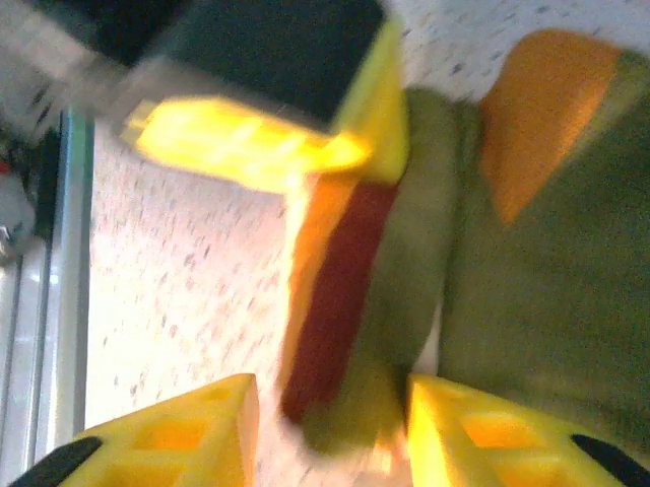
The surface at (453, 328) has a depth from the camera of 10.1 centimeters.
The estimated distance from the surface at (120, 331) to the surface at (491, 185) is 16.2 centimeters.
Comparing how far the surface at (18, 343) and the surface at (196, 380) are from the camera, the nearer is the surface at (196, 380).
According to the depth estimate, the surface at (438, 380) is 8.5 centimeters from the camera.
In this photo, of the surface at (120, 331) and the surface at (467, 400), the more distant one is the surface at (120, 331).
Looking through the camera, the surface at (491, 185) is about 10.4 centimeters away.
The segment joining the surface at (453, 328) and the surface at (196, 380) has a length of 9.7 centimeters.
